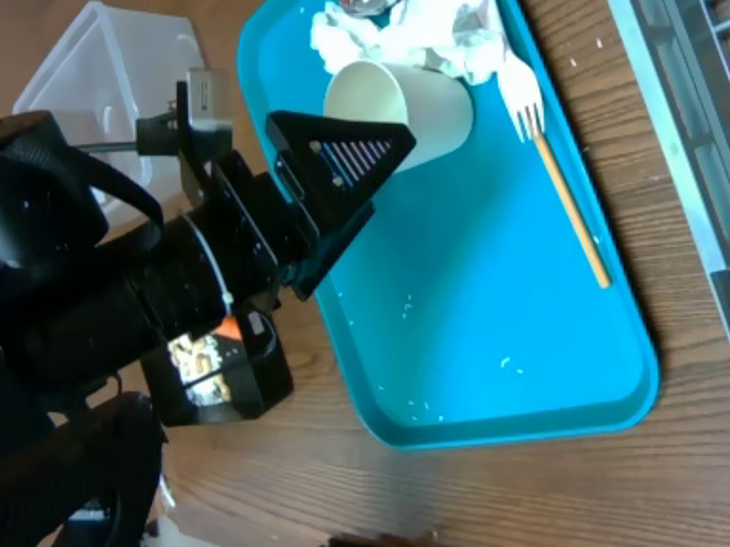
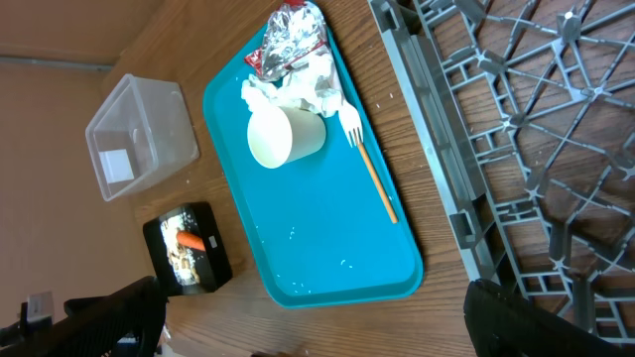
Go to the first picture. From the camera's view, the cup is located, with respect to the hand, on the left.
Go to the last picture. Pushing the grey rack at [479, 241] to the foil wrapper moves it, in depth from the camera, farther
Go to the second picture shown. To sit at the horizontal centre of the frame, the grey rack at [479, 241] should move left.
